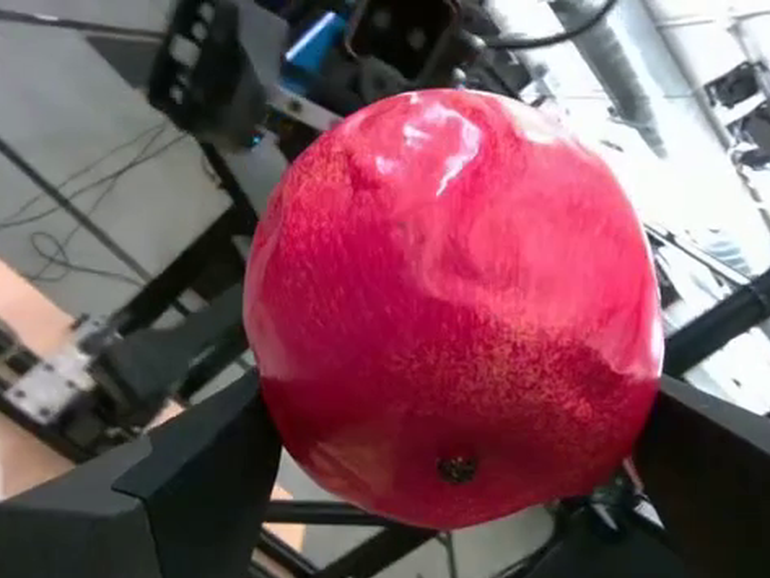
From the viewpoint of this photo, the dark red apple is 73 mm away.
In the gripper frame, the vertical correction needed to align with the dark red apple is 28 mm up.
